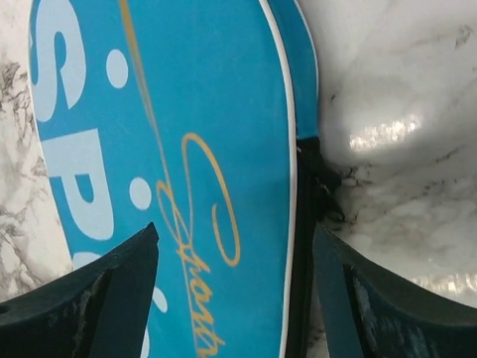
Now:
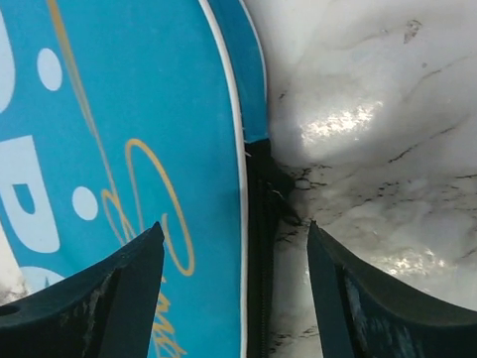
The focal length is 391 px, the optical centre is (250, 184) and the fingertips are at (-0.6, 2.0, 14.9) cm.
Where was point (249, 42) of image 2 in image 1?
[304, 45]
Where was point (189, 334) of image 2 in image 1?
[229, 325]
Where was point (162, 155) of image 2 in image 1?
[216, 149]
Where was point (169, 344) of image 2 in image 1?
[207, 335]
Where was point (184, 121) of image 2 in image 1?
[240, 117]
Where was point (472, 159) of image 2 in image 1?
out of view
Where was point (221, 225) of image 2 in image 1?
[269, 217]
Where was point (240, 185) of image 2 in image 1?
[290, 179]
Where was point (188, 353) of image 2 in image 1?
[227, 344]
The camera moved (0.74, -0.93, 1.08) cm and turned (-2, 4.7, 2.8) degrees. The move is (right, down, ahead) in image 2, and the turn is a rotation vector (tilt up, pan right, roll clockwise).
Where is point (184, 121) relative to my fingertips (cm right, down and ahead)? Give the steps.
Match in image 1: (240, 117)
Lens distortion: small
Without the rotation = (240, 117) rotated by (2, -4.7, -2.8) degrees = (204, 104)
Parallax in x = 204 - 184 = 20 px
Pixels from centre = 204 - 250 = -46 px
Depth = (focal length * move right - pixels from centre * move ahead) / parallax = (391 * 0.74 - (-46) * 1.08) / 20 = (289.34 - (-49.68)) / 20 = 339.02 / 20 = 17.0 cm
Right of the camera = (x - centre x) * depth / focal length = (184 - 250) * 17.0 / 391 = -2.9 cm
Down from the camera = (y - centre y) * depth / focal length = (121 - 184) * 17.0 / 391 = -2.7 cm
Offset = (right, down, depth) - fingertips = (-2.9, -2.7, 17.0) - (-0.6, 2.0, 14.9) = (-2.3, -4.7, 2.1) cm
Between the fingers? no
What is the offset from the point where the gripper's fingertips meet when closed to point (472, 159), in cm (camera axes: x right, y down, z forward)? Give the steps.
Match in image 1: out of view, so can't triangulate
Depth by eye ≈ 13.4 cm
Right of the camera = (x - centre x) * depth / focal length = (472 - 250) * 13.4 / 391 = 7.6 cm
Down from the camera = (y - centre y) * depth / focal length = (159 - 184) * 13.4 / 391 = -0.9 cm
Offset = (right, down, depth) - fingertips = (7.6, -0.9, 13.4) - (-0.6, 2.0, 14.9) = (8.2, -2.9, -1.5) cm
Between the fingers? no
